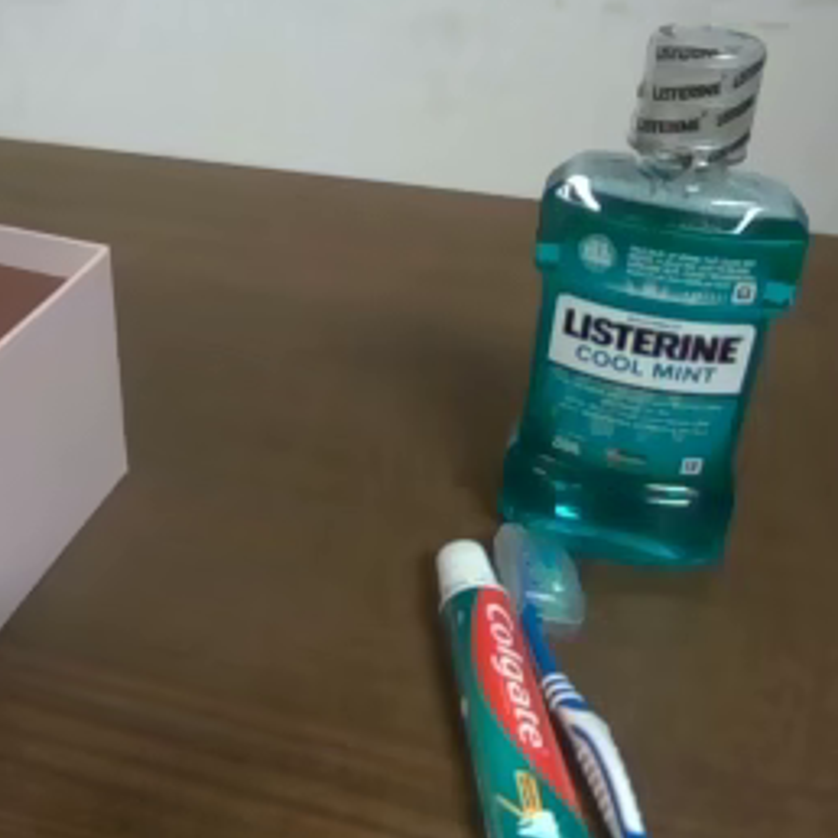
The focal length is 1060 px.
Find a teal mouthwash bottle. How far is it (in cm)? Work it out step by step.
Position in the image: (677, 232)
Opposite edges: (543, 276), (784, 310)
Span in pixels = sqrt((784 - 543)**2 + (310 - 276)**2) = 243 px
Actual span ~ 7.1 cm
Distance = focal length * actual span / span in pixels = 1060 * 7.1 / 243 = 31.0 cm
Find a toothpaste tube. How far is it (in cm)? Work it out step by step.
Position in the image: (524, 777)
Opposite edges: (467, 728), (544, 702)
Span in pixels = sqrt((544 - 467)**2 + (728 - 702)**2) = 81 px
Actual span ~ 2.2 cm
Distance = focal length * actual span / span in pixels = 1060 * 2.2 / 81 = 28.8 cm
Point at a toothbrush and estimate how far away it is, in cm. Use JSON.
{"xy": [583, 725], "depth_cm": 28.0}
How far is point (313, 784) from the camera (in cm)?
28.1
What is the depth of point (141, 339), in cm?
47.6
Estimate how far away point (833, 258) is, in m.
0.574
